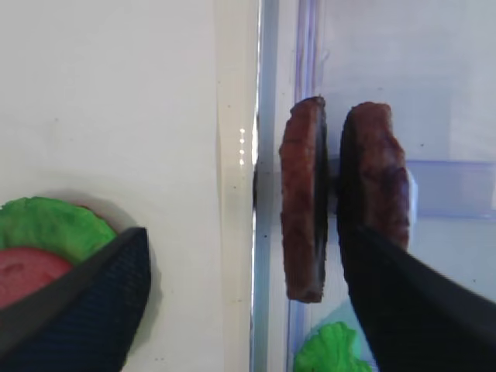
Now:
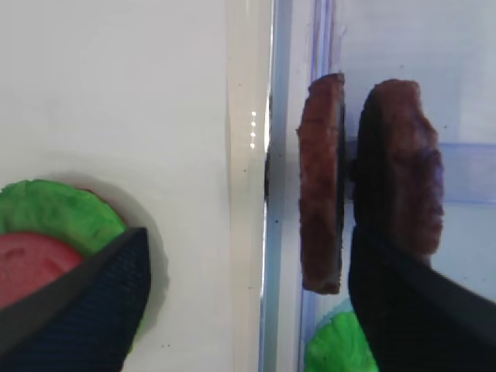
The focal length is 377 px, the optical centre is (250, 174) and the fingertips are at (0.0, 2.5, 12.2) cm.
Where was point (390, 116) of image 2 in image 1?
[363, 136]
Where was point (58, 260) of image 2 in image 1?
[55, 274]
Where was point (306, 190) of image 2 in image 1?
[287, 205]
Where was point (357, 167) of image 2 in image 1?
[339, 182]
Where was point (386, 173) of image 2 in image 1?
[359, 189]
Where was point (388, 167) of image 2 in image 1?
[361, 183]
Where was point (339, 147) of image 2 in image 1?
[316, 165]
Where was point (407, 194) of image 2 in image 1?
[376, 207]
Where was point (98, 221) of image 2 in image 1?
[94, 236]
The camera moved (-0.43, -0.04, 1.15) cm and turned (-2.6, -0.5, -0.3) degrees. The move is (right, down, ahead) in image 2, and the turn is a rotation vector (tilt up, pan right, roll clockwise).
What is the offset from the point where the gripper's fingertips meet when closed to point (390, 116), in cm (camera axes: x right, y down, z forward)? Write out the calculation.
In image 1: (363, 136)
Lens distortion: small
Corrected for the turn = (363, 136) rotated by (2.6, 0.5, 0.3) degrees = (367, 119)
Shift in x = 367 - 390 = -23 px
Pixels from centre = 367 - 250 = 117 px
Depth = (focal length · move right - pixels from centre · move ahead) / shift = (377 · (-0.43) - 117 · 1.15) / (-23) = (-162.11 - 134.55) / (-23) = -296.66 / (-23) = 12.9 cm
Right of the camera = (x - centre x) · depth / focal length = (390 - 250) · 12.9 / 377 = 4.8 cm
Down from the camera = (y - centre y) · depth / focal length = (116 - 174) · 12.9 / 377 = -2.0 cm
From the fingertips = (right, down, depth) - fingertips = (4.8, -2.0, 12.9) - (0.0, 2.5, 12.2) = (4.8, -4.5, 0.7) cm
Between the fingers? no
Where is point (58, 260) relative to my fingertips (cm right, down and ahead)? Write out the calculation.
In image 1: (55, 274)
Lens distortion: small
Corrected for the turn = (55, 274) rotated by (2.6, 0.5, 0.3) degrees = (61, 255)
Shift in y = 255 - 260 = -5 px, too small to triangulate
Depth by eye ≈ 20.8 cm
Right of the camera = (x - centre x) · depth / focal length = (58 - 250) · 20.8 / 377 = -10.6 cm
Down from the camera = (y - centre y) · depth / focal length = (260 - 174) · 20.8 / 377 = 4.7 cm
From the fingertips = (right, down, depth) - fingertips = (-10.6, 4.7, 20.8) - (0.0, 2.5, 12.2) = (-10.6, 2.2, 8.6) cm
Between the fingers? no
